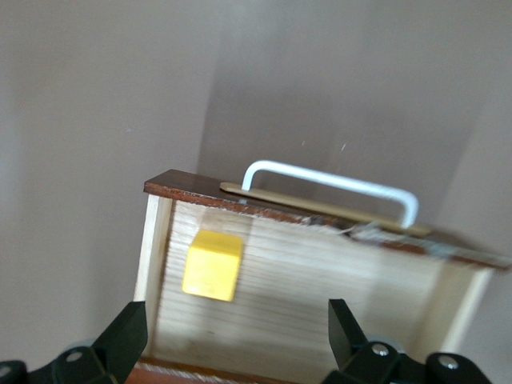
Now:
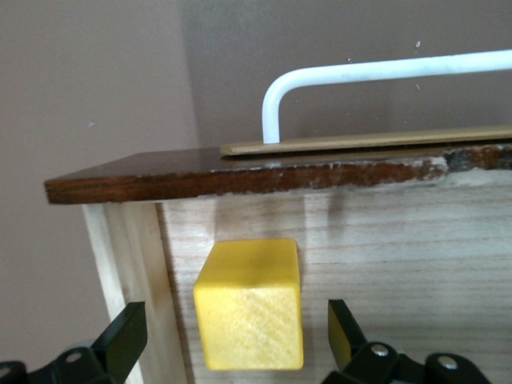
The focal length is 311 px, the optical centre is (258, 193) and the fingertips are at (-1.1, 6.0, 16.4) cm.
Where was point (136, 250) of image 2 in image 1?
[160, 222]
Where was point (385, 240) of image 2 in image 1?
[288, 251]
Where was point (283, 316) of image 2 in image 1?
[229, 271]
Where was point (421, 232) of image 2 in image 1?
[307, 251]
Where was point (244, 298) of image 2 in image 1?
[213, 259]
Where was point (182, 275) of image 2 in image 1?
[174, 243]
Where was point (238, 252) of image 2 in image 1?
[211, 237]
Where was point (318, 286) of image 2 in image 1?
[249, 267]
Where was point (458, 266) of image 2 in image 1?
[323, 274]
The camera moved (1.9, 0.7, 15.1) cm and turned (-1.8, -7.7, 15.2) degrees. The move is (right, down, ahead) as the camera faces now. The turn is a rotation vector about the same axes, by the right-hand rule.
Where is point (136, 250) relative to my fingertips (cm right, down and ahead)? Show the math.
Match in image 1: (160, 222)
Lens distortion: small
Corrected for the turn = (160, 222) rotated by (1.8, 7.7, -15.2) degrees = (213, 230)
Disparity in x = 213 - 136 = 77 px
Pixels from centre = 213 - 258 = -45 px
Depth = (focal length · move right - pixels from centre · move ahead) / disparity = (311 · 1.9 - (-45) · 15.1) / 77 = (590.9 - (-679.5)) / 77 = 1270.4 / 77 = 16.5 cm
Right of the camera = (x - centre x) · depth / focal length = (136 - 258) · 16.5 / 311 = -6.5 cm
Down from the camera = (y - centre y) · depth / focal length = (250 - 193) · 16.5 / 311 = 3.0 cm
From the fingertips = (right, down, depth) - fingertips = (-6.5, 3.0, 16.5) - (-1.1, 6.0, 16.4) = (-5.4, -3.0, 0.1) cm
Is that point where the fingertips would close? no
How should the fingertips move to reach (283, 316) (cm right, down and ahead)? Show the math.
Match in image 1: (229, 271)
Lens distortion: small
Corrected for the turn = (229, 271) rotated by (1.8, 7.7, -15.2) degrees = (290, 260)
Disparity in y = 260 - 316 = -56 px
Pixels from centre = 260 - 193 = 67 px
Depth = (focal length · move down - pixels from centre · move ahead) / disparity = (311 · 0.7 - 67 · 15.1) / (-56) = (217.7 - 1011.7) / (-56) = -794 / (-56) = 14.2 cm
Right of the camera = (x - centre x) · depth / focal length = (283 - 258) · 14.2 / 311 = 1.1 cm
Down from the camera = (y - centre y) · depth / focal length = (316 - 193) · 14.2 / 311 = 5.6 cm
From the fingertips = (right, down, depth) - fingertips = (1.1, 5.6, 14.2) - (-1.1, 6.0, 16.4) = (2.2, -0.4, -2.2) cm
Is that point where the fingertips would close? maybe
